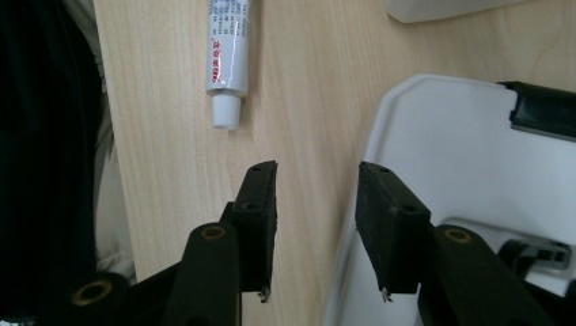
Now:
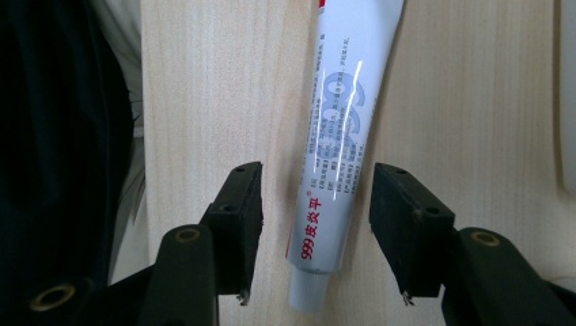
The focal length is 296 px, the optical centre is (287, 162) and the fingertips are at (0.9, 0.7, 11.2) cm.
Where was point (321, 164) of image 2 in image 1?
[218, 19]
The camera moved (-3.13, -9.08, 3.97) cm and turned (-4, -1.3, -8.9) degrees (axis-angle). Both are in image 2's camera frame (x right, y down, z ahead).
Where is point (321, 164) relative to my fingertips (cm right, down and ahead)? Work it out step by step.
Match in image 1: (218, 19)
Lens distortion: small
Without the rotation = (218, 19) rotated by (4, 1.3, 8.9) degrees = (248, -16)
Parallax in y = -16 - 164 = -180 px
Pixels from centre = -16 - 162 = -178 px
Depth = (focal length × move down - pixels from centre × move ahead) / parallax = (296 × (-9.08) - (-178) × 3.97) / (-180) = (-2687.68 - (-706.66)) / (-180) = -1981.02 / (-180) = 11.0 cm
Right of the camera = (x - centre x) × depth / focal length = (321 - 287) × 11.0 / 296 = 1.3 cm
Down from the camera = (y - centre y) × depth / focal length = (164 - 162) × 11.0 / 296 = 0.1 cm
Offset = (right, down, depth) - fingertips = (1.3, 0.1, 11.0) - (0.9, 0.7, 11.2) = (0.4, -0.6, -0.2) cm
If I closed now, would that point be between the fingertips? yes
